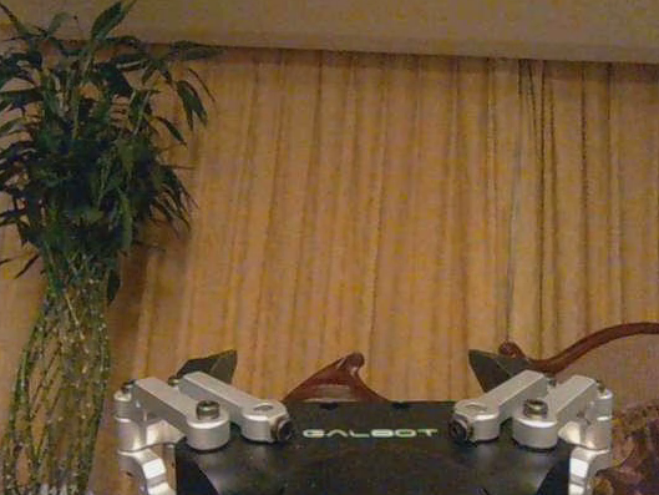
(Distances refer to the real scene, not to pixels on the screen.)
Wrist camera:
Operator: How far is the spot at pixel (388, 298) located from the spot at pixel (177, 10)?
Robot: Roughly 161.0 centimetres in a straight line.
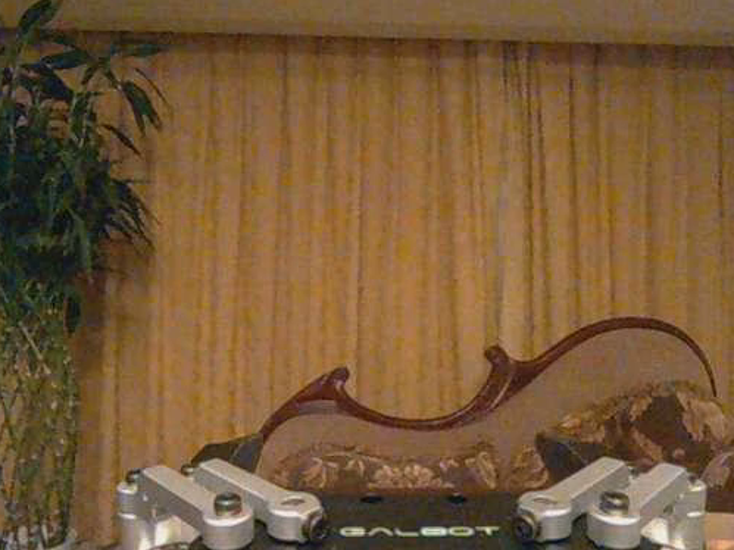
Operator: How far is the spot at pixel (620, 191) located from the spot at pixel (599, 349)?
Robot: Roughly 96.7 centimetres in a straight line.
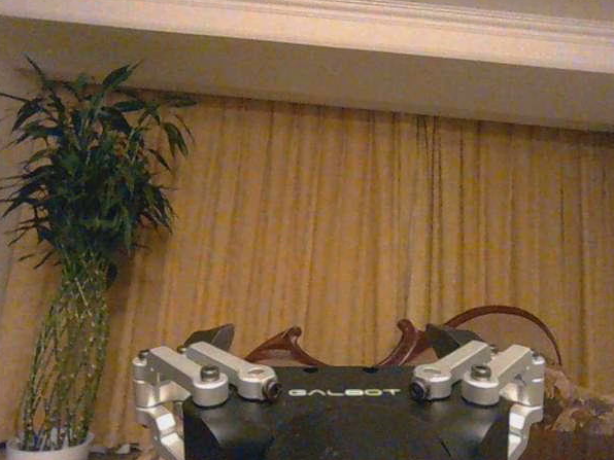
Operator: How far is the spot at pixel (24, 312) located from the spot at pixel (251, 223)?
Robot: Roughly 148.3 centimetres in a straight line.
